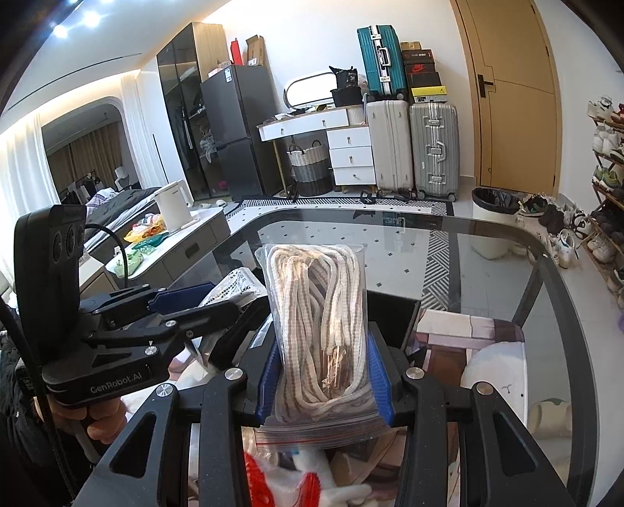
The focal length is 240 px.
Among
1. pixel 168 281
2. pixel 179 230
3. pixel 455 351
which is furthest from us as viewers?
pixel 179 230

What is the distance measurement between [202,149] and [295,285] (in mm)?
2934

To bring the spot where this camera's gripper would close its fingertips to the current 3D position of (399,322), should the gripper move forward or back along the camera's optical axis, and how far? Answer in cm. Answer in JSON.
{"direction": "forward", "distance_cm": 6.1}

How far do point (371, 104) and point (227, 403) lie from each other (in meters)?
1.833

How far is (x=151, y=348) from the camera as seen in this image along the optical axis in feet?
0.314

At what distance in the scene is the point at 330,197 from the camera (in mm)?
1977

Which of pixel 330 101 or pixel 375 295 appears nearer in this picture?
pixel 375 295

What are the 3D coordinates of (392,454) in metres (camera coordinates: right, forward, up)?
(0.055, 0.145, -0.148)

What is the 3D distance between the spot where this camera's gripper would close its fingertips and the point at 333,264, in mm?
40

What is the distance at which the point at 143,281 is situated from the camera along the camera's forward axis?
0.730m

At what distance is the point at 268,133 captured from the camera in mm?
1849

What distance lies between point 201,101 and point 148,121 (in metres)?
1.209

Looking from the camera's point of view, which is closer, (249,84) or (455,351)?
(455,351)

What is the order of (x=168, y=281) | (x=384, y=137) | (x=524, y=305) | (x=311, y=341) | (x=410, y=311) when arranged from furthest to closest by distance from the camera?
(x=384, y=137) > (x=168, y=281) > (x=524, y=305) > (x=410, y=311) > (x=311, y=341)

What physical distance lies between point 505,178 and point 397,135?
3.838 ft

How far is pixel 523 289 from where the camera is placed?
266 millimetres

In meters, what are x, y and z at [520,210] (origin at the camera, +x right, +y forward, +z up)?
(0.848, 0.753, 0.258)

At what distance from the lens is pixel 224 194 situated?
2.574 m

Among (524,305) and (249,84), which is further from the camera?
(249,84)

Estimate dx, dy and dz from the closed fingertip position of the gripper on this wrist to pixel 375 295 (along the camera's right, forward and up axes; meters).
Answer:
(0.043, 0.070, 0.016)

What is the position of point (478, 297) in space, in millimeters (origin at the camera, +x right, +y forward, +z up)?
(205, 268, -36)

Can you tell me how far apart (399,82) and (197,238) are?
1634 mm

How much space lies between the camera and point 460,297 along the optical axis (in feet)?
0.906

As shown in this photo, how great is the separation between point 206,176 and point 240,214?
1.023 meters

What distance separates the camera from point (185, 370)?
9.50 inches

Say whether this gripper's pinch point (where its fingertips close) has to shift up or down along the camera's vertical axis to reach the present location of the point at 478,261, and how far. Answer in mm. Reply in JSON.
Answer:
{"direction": "up", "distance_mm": 51}

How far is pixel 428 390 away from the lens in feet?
0.221
